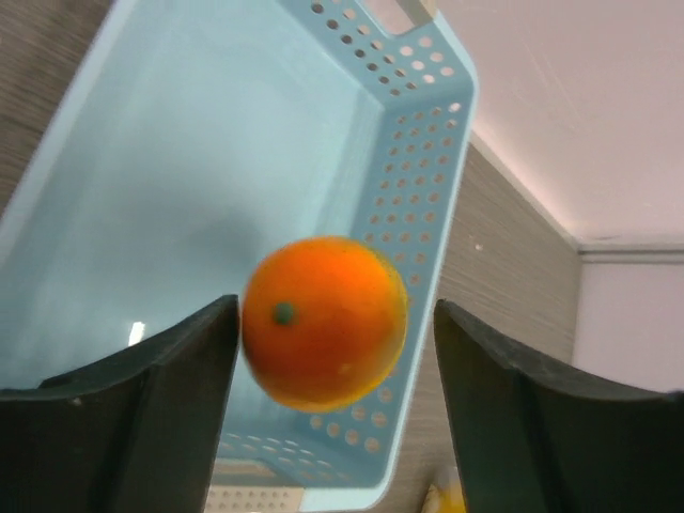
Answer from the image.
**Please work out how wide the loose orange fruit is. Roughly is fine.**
56 millimetres.

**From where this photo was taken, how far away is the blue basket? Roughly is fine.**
302 millimetres.

